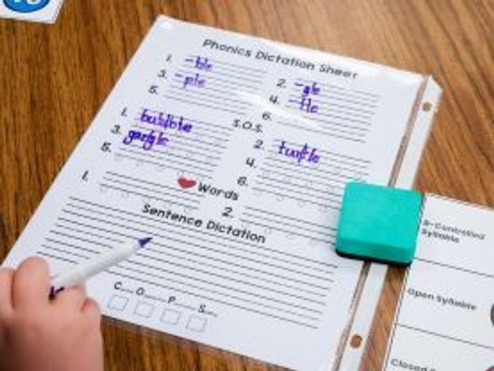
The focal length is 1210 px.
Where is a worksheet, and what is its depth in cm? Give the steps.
Location: (228, 189)
Edges: (89, 284), (400, 71)
Size in pixels = √((400 - 89)² + (284 - 71)²) = 377 px
Actual size ≈ 26.6 cm
Depth = focal length · actual size / size in pixels = 1210 · 26.6 / 377 = 85.4 cm
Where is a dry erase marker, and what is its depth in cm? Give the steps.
Location: (95, 265)
Edges: (49, 291), (149, 237)
Size in pixels = √((149 - 49)² + (291 - 237)²) = 114 px
Actual size ≈ 7.0 cm
Depth = focal length · actual size / size in pixels = 1210 · 7.0 / 114 = 74.3 cm
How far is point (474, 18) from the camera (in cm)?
97.0
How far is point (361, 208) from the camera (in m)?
0.81
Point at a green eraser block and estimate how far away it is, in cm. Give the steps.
Location: (379, 223)
Edges: (340, 219), (417, 227)
Size in pixels = √((417 - 340)² + (227 - 219)²) = 77 px
Actual size ≈ 5.2 cm
Depth = focal length · actual size / size in pixels = 1210 · 5.2 / 77 = 81.7 cm
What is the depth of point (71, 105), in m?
0.91
